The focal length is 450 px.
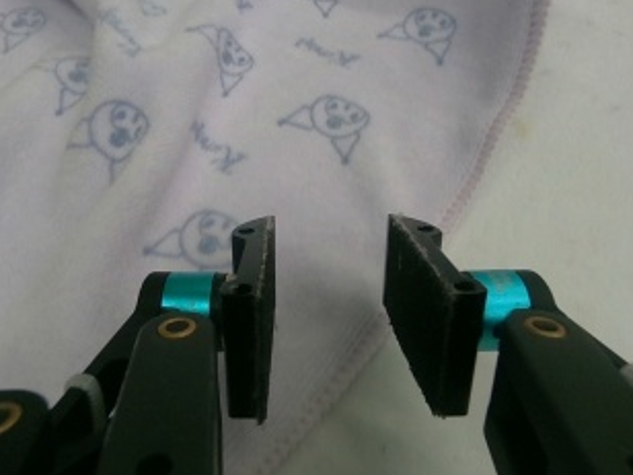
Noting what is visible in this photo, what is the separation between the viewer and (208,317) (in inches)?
2.96

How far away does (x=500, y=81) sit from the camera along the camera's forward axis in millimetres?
158

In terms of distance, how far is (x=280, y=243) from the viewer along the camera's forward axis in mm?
111

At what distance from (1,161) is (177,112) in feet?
0.180

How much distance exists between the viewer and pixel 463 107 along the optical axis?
151 mm

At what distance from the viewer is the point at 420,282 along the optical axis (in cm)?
8.0

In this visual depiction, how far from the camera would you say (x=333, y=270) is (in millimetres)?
106

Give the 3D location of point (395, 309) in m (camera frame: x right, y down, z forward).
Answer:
(0.016, 0.015, 0.093)

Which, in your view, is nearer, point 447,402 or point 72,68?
point 447,402

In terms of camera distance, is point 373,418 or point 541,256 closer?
point 373,418

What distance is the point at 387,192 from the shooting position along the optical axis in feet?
0.401

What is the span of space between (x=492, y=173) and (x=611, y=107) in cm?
5.8

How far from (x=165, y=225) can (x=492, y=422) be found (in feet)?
0.281

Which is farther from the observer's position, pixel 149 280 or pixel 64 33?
pixel 64 33

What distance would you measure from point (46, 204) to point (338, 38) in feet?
0.380

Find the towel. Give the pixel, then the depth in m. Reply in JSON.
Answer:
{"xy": [56, 198], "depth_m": 0.120}

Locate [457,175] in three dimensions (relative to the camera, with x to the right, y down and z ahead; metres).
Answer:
(0.044, -0.019, 0.143)

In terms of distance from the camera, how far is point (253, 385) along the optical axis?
72 millimetres
